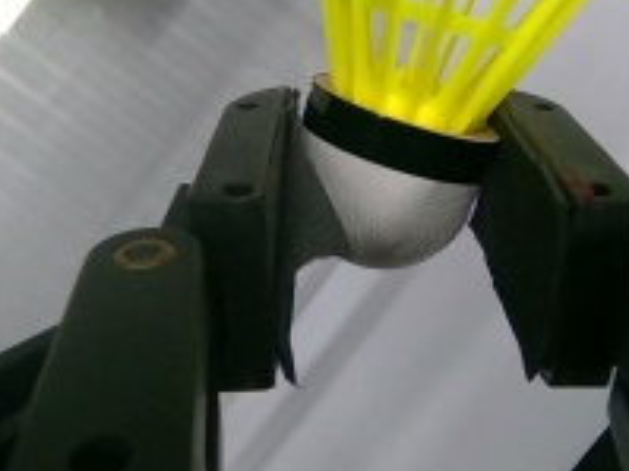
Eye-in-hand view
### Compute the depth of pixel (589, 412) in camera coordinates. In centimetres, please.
Somewhere near 22.9 cm.

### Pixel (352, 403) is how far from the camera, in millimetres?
It's roughly 227 mm from the lens.

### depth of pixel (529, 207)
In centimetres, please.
It's 8.7 cm away.

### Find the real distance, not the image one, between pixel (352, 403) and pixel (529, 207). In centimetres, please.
15.3 cm

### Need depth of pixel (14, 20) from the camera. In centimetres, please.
It's 20.5 cm away.

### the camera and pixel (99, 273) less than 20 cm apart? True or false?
True

